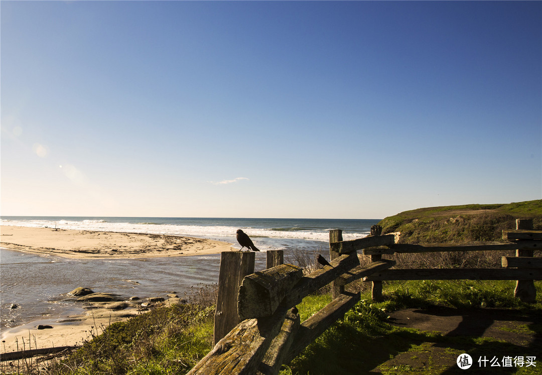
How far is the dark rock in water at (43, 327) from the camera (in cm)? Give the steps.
Edges: (36, 327), (52, 326)
Actual size ≈ 36.5 cm
Size in the image = √((52 − 36)² + (327 − 326)²) = 16 px
Focal length ≈ 300 px
Depth = focal length × actual size ÷ size in the image = 300 × 36.5 ÷ 16 = 684.4 cm
